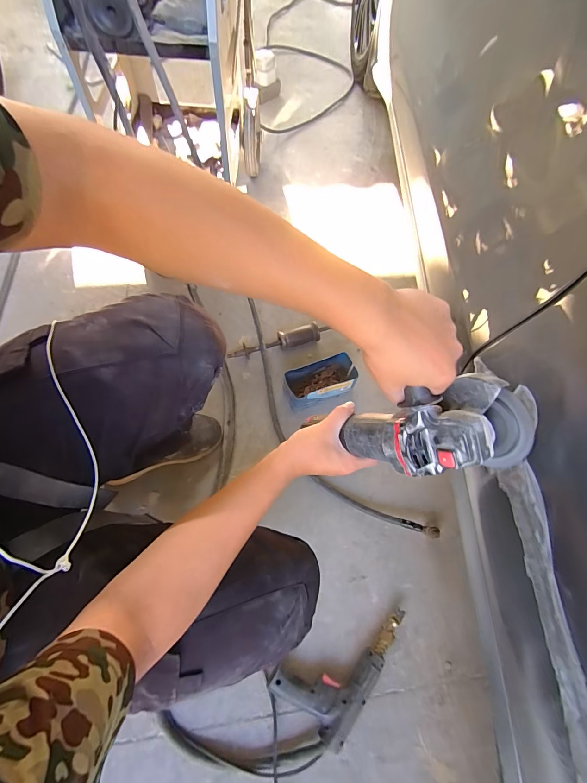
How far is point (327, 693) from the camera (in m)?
0.601
